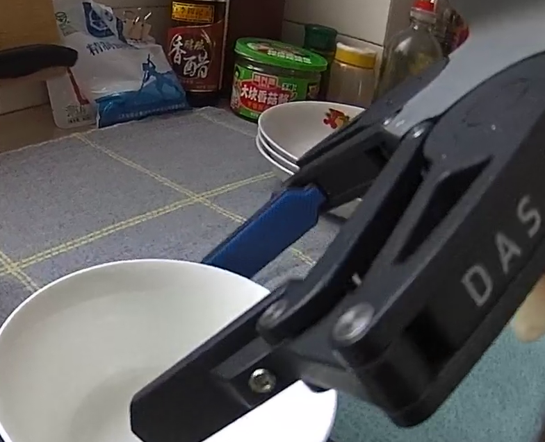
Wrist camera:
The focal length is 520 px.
The range from the camera to the surface at 87,156 is 42 cm.
From where the picture was taken, the surface at 432,139 is about 11 cm away.
The picture puts the surface at 126,290 at a depth of 19 cm.
The range from the camera to the surface at 394,434 is 21 cm.
The estimated depth of the surface at 171,441 from the camera is 11 cm.
The distance between the lens and the surface at 366,137 is 17 cm.
The distance between the camera and the surface at 183,170 comes out to 42 cm.
The real-world distance between the surface at 183,170 and the surface at 366,137 is approximately 27 cm.
